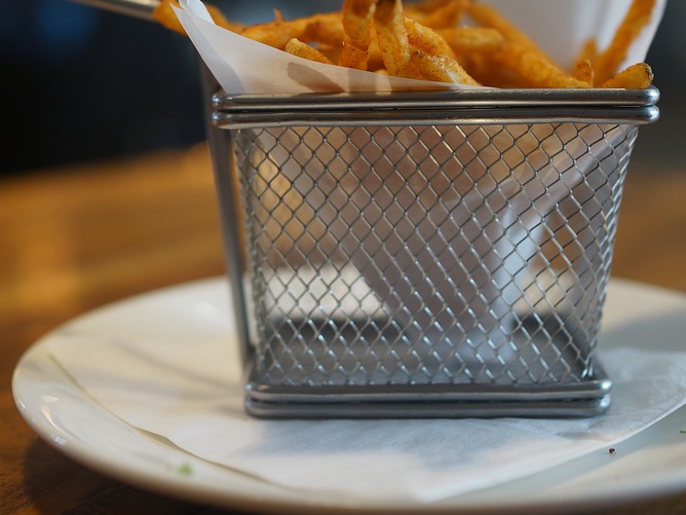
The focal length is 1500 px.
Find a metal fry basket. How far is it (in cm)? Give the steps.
Pixel: (421, 249)
Edge pixels: (228, 261), (614, 233)
Size in pixels = sqrt((614 - 228)^2 + (261 - 233)^2) = 387 px
Physical size ≈ 10.3 cm
Distance = focal length * physical size / size in pixels = 1500 * 10.3 / 387 = 39.9 cm
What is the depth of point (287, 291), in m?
0.41
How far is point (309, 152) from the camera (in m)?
0.40
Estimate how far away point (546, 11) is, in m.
0.47
